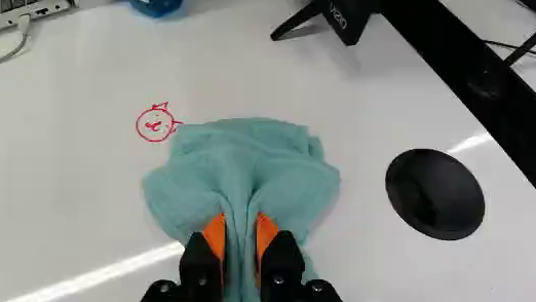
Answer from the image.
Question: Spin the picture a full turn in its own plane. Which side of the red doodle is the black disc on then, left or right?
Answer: right

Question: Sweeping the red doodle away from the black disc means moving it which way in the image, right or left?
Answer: left

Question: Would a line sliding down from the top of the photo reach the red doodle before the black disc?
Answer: yes

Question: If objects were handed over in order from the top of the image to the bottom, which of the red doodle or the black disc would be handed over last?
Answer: the black disc

